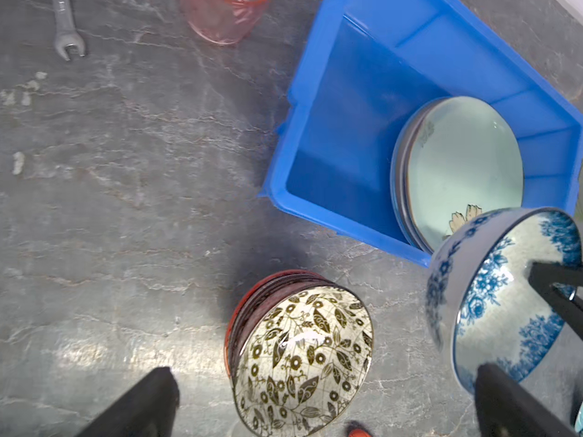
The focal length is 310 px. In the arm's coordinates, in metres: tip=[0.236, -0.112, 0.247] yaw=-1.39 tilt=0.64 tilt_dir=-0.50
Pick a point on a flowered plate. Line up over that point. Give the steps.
Flowered plate: at (305, 354)
Spot straight below the gripper: (211, 269)
Error right in the picture ≈ 0.077 m
Error up in the picture ≈ -0.071 m
Picture right, in the arm's axes = (cos(yaw), sin(yaw)) = (cos(-1.39), sin(-1.39)) = (0.180, -0.984)
Picture up, in the arm's axes = (-sin(yaw), cos(yaw)) = (0.984, 0.180)
Move = error right × picture right + error up × picture up = 0.077 × (0.180, -0.984) + (-0.071) × (0.984, 0.180) = (-0.056, -0.089) m
Target = tip + move = (0.236, -0.112) + (-0.056, -0.089) = (0.180, -0.201) m
Distance to move = √((-0.056)² + (-0.089)²) = 0.105 m
Already lined up (within 0.02 m)? 0.105 ≥ 0.02, so no
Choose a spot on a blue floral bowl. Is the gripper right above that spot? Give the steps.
Blue floral bowl: at (493, 321)
Spot straight below the gripper: (211, 269)
Error right in the picture ≈ 0.183 m
Error up in the picture ≈ -0.026 m
Picture right, in the arm's axes = (cos(yaw), sin(yaw)) = (cos(-1.39), sin(-1.39)) = (0.180, -0.984)
Picture up, in the arm's axes = (-sin(yaw), cos(yaw)) = (0.984, 0.180)
Move = error right × picture right + error up × picture up = 0.183 × (0.180, -0.984) + (-0.026) × (0.984, 0.180) = (0.007, -0.185) m
Target = tip + move = (0.236, -0.112) + (0.007, -0.185) = (0.243, -0.297) m
Distance to move = √(0.007² + (-0.185)²) = 0.185 m
Lined up (within 0.02 m)? 0.185 ≥ 0.02, so no
